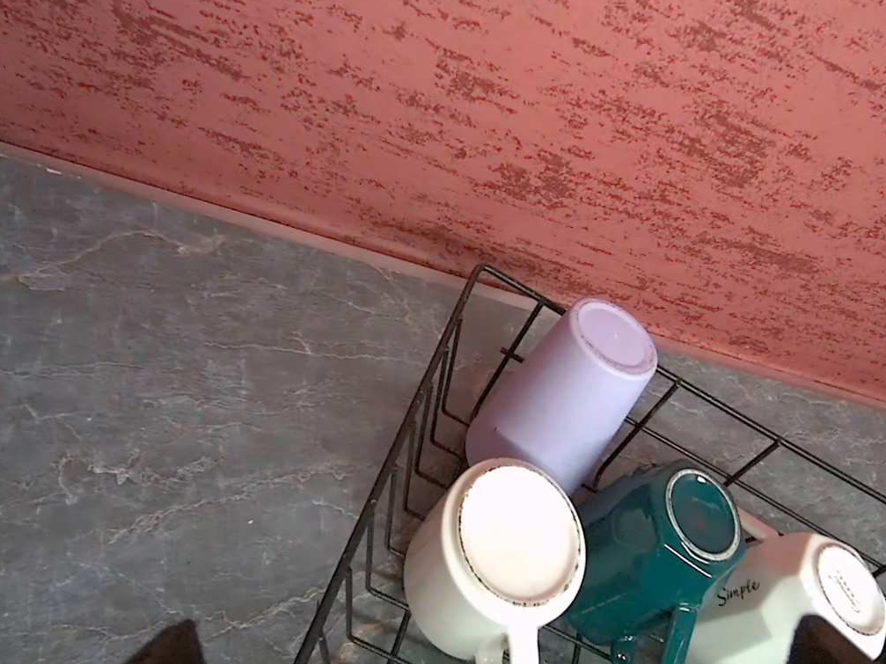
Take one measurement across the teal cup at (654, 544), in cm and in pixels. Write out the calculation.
True span ≈ 12.0 cm
Edges: (607, 645), (692, 464)
Span in the image = √((692 − 607)² + (645 − 464)²) = 200 px
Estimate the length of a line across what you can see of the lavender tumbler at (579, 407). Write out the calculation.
True span ≈ 6.7 cm
Edges: (518, 367), (616, 431)
Span in the image = √((616 − 518)² + (431 − 367)²) = 117 px
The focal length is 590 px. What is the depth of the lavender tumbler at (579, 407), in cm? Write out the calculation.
Distance from the camera = focal length × true span / span in the image = 590 × 6.7 / 117 = 33.8 cm
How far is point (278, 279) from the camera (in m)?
0.466
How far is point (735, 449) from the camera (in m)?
0.557
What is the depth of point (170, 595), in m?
0.328
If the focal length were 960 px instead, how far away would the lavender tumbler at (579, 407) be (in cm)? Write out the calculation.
Distance from the camera = focal length × true span / span in the image = 960 × 6.7 / 117 = 55.0 cm
